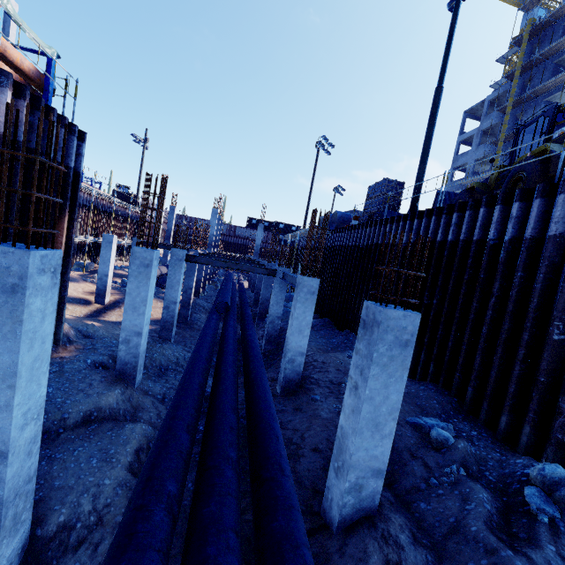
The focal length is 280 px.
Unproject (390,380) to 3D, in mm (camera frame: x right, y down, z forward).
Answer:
(1581, 1439, 4129)

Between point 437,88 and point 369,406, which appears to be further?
point 437,88

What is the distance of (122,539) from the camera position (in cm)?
305

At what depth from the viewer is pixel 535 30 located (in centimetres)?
3269

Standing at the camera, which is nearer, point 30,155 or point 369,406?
point 30,155

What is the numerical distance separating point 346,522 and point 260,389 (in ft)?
10.5

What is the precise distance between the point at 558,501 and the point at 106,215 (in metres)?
34.2

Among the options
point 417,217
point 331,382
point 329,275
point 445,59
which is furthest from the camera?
point 329,275

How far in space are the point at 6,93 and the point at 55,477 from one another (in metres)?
7.68

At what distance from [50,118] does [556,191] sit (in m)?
9.31

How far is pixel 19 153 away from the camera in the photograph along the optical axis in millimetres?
3104

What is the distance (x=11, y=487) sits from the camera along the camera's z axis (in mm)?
3555

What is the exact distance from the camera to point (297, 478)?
5758mm

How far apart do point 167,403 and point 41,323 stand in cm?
624

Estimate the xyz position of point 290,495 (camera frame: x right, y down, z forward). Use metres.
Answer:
(0.12, 3.02, 4.00)

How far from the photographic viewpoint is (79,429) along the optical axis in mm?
6371

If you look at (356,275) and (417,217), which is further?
(356,275)

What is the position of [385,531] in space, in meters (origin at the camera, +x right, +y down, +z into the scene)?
(1.50, 3.63, 4.12)

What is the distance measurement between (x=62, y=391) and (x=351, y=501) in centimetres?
727

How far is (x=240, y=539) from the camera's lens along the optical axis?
135 inches

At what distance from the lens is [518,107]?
111 feet

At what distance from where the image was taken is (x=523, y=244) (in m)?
6.74

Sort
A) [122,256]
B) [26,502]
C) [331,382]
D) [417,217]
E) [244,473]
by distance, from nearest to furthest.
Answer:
[26,502] → [244,473] → [331,382] → [417,217] → [122,256]
